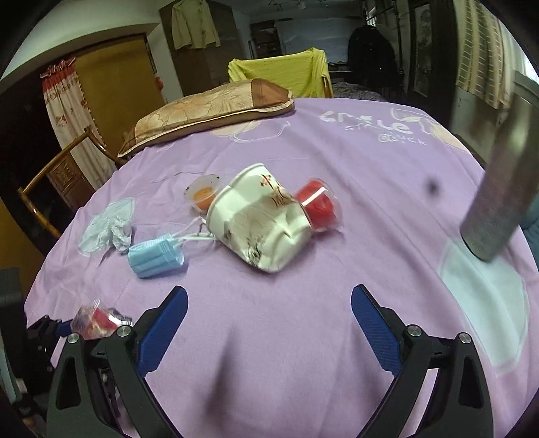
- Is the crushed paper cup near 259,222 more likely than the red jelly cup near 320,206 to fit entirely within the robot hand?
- no
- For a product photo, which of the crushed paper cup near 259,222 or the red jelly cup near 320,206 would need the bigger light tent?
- the crushed paper cup
